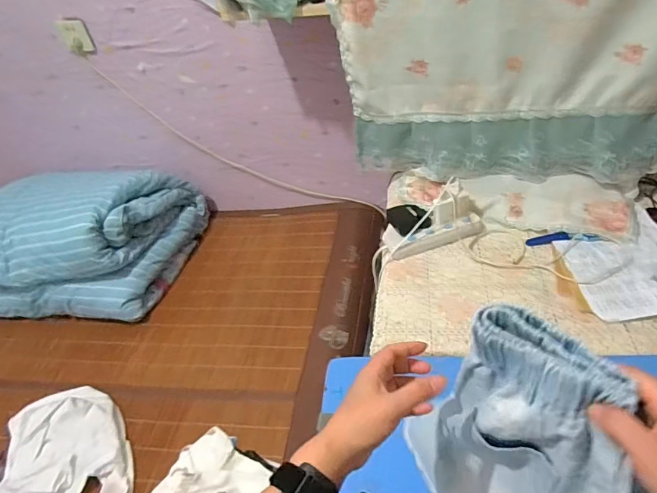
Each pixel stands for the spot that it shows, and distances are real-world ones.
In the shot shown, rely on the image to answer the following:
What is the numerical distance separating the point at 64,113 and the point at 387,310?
1.484 meters

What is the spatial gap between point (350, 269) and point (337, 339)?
248mm

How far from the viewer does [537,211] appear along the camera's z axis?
909mm

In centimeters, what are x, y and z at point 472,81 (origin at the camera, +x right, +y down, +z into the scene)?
(30.2, -34.4, 88.4)

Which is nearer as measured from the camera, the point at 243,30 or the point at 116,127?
the point at 243,30

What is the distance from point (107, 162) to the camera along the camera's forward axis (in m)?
1.858

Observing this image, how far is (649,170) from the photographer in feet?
2.871

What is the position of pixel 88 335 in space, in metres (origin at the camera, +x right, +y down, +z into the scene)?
(-0.704, 0.263, 1.360)

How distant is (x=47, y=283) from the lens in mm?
1352

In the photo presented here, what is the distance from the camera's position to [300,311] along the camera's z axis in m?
1.286

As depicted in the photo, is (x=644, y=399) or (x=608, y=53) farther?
(x=608, y=53)

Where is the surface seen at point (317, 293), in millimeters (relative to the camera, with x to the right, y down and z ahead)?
(-29, 142, 1327)

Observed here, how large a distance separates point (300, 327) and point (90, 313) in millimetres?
636

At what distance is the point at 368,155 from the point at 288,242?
54.9cm

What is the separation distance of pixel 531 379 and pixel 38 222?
1395mm

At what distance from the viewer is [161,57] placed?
1.348m

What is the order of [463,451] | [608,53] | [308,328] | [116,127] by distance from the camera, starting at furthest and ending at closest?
1. [116,127]
2. [308,328]
3. [608,53]
4. [463,451]

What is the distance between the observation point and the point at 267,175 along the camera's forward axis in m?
1.577

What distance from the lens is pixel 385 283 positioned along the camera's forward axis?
86.4 cm

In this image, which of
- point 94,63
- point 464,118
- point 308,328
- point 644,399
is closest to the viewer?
point 644,399

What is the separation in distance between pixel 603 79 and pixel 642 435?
75.1 centimetres

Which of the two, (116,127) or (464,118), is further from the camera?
(116,127)

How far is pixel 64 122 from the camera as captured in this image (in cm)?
168.5
